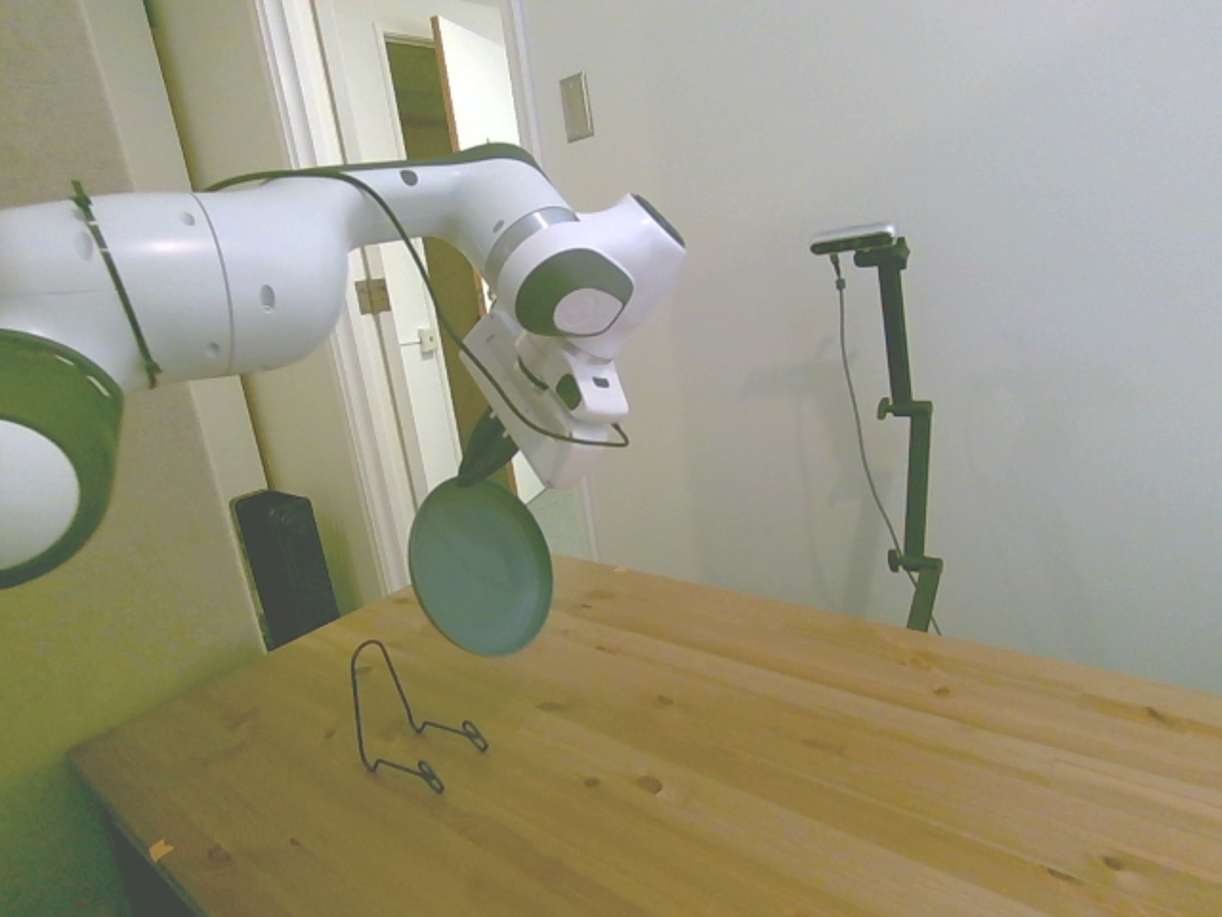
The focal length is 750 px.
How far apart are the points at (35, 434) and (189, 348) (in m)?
0.104
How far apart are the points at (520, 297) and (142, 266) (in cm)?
25.6
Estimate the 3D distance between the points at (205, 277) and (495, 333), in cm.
36.7
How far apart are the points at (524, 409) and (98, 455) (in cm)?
41.0
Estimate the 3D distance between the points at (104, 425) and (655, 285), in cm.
42.5
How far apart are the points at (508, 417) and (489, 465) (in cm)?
6.4
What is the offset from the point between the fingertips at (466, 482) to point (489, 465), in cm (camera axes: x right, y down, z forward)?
3.0, -1.9, -3.2
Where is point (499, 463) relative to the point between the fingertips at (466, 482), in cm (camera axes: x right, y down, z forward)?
3.9, -2.1, -2.6
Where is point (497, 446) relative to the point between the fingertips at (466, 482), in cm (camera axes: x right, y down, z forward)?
4.0, -3.9, -4.6
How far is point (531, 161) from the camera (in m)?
0.635
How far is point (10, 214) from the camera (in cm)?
37.8
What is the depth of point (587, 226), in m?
0.594
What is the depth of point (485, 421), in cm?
77.8
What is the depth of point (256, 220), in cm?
43.4
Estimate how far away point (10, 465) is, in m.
0.324
